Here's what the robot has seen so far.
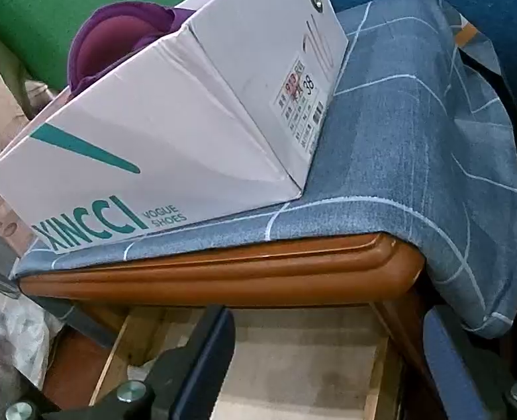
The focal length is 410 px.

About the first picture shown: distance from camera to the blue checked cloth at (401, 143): 22 cm.
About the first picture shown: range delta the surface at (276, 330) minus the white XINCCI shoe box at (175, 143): 25 cm.
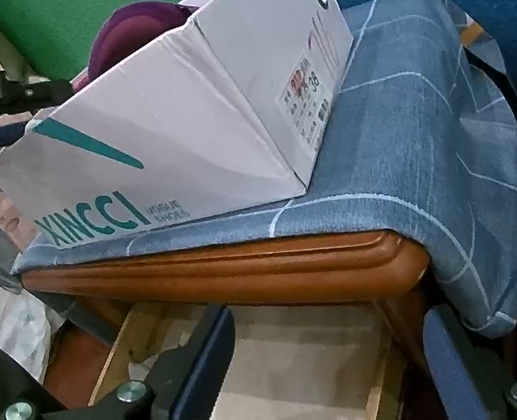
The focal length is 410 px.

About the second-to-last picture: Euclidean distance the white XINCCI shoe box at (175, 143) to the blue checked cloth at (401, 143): 13 cm.
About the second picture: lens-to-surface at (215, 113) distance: 20 cm.
